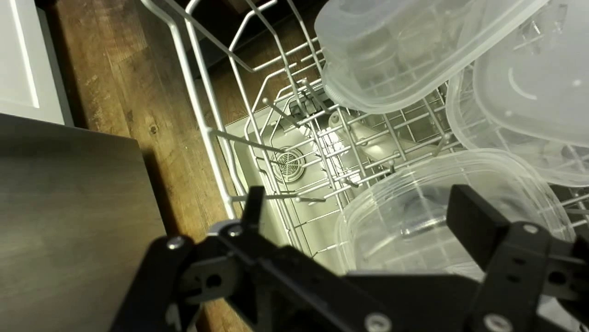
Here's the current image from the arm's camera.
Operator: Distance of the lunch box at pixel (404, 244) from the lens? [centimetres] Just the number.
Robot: 29.3
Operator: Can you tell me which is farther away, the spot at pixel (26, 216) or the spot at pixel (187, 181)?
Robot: spot at pixel (187, 181)
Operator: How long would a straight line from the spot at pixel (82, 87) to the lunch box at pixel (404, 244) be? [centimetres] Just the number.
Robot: 124.9
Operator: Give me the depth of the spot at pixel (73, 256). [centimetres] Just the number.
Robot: 66.5
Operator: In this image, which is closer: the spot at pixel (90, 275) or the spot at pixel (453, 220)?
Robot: spot at pixel (453, 220)
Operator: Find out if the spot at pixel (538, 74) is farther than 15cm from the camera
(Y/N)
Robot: Y
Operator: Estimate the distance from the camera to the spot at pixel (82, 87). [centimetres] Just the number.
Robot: 116.4
